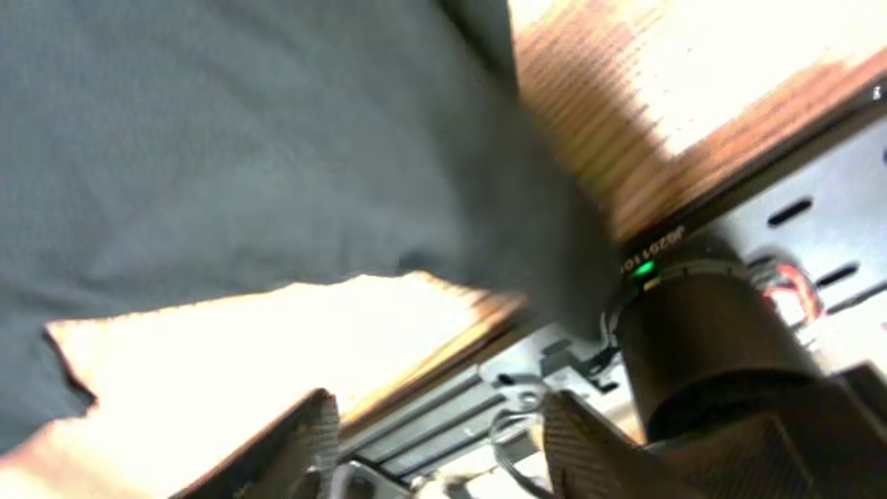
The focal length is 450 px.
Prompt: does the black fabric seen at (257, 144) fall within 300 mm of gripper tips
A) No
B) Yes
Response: B) Yes

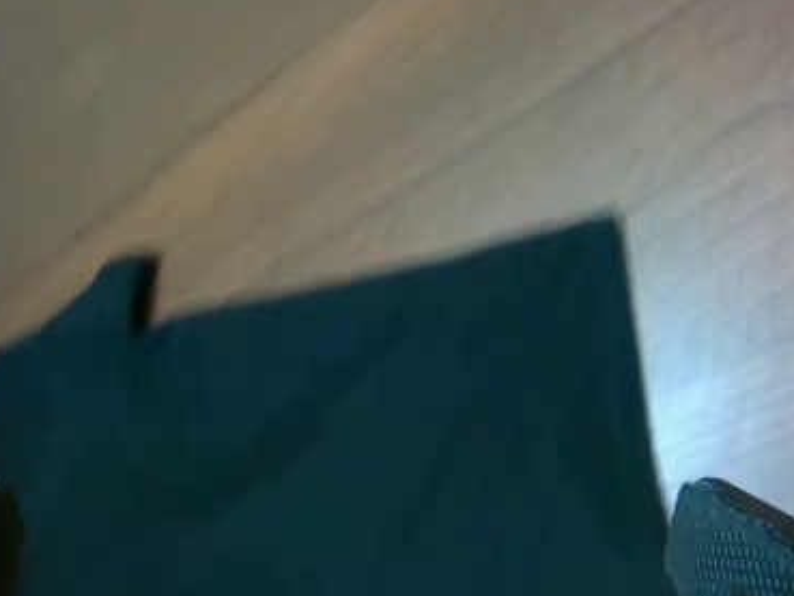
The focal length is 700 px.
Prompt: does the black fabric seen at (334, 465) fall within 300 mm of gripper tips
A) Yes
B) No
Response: B) No

